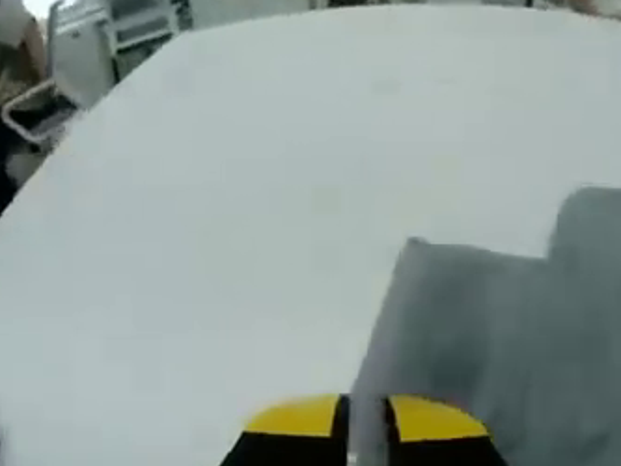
What's the camera's distance to the point at (226, 444)?
17.4 centimetres.
What's the camera's distance to the point at (306, 457)?
7.7 centimetres.
What's the camera's distance to the point at (513, 224)?
25.8 centimetres.
What's the camera's distance to the point at (75, 56)?
225.0 centimetres.
